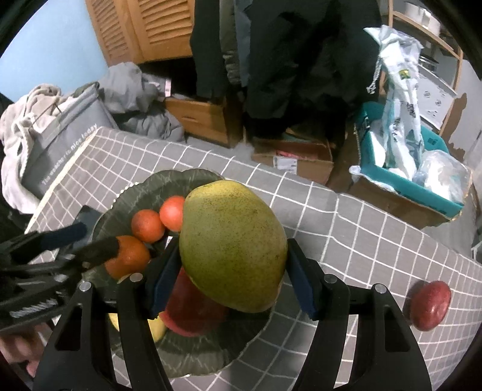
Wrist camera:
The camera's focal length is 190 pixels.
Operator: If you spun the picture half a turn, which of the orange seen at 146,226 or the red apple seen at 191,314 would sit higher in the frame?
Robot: the red apple
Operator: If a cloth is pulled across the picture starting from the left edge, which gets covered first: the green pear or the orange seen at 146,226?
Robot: the orange
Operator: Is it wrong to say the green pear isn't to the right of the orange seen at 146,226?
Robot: yes
